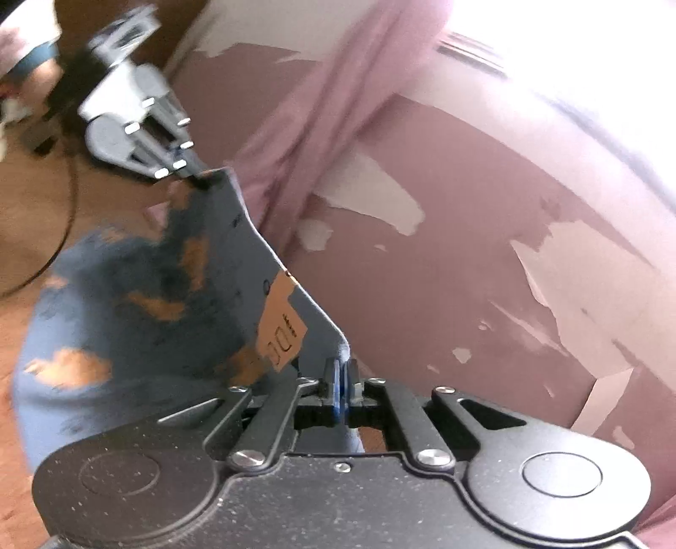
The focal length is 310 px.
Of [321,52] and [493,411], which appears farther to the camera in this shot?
[321,52]

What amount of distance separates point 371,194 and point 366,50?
26.8 centimetres

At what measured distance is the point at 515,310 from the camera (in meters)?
0.419

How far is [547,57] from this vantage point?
14.18 inches

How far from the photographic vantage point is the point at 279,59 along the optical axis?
2.153ft

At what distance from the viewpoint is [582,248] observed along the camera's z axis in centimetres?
36.8

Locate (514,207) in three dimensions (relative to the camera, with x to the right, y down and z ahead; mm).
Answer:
(263, -129, 421)

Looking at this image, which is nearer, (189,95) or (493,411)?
(493,411)

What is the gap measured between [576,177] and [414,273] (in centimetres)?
31.9

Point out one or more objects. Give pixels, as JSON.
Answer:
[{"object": "pants", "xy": [140, 304]}]

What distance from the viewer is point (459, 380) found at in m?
0.454

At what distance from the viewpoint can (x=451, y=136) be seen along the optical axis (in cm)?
46.6

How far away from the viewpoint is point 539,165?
0.398 metres

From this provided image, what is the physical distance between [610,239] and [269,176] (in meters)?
0.574

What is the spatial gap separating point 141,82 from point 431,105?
0.467 m

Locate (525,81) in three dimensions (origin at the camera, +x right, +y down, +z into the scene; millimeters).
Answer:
(320, -367, 392)

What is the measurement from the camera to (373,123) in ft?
1.744

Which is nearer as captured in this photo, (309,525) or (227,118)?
(309,525)
